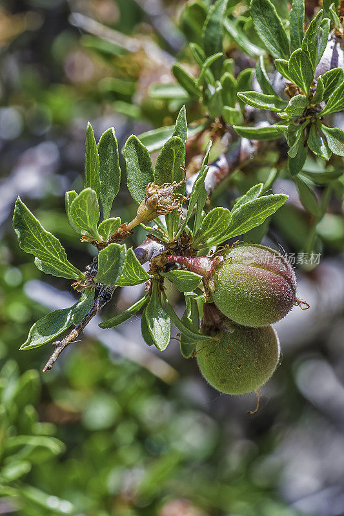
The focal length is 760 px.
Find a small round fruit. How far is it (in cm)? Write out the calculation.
Location: (254, 286)
Edge pixels: (224, 259), (286, 313)
Span in the image = sqrt((286 - 224)^2 + (313 - 259)^2) = 82 px
True span: about 1.1 cm
Depth = focal length * true span / span in the image = 760 * 1.1 / 82 = 10.2 cm
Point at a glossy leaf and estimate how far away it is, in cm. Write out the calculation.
Location: (108, 169)
Edge pixels: (108, 218), (110, 128)
Span in the image = sqrt((110 - 108)^2 + (218 - 128)^2) = 90 px
True span: about 1.2 cm
Depth = focal length * true span / span in the image = 760 * 1.2 / 90 = 10.1 cm
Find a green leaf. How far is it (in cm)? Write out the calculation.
Location: (197, 192)
Edge pixels: (177, 237), (211, 142)
Span in the image = sqrt((211 - 177)^2 + (237 - 142)^2) = 101 px
True span: about 1.3 cm
Depth = focal length * true span / span in the image = 760 * 1.3 / 101 = 9.8 cm
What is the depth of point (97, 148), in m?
0.100
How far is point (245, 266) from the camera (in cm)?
10.3
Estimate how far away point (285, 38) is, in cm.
11.1
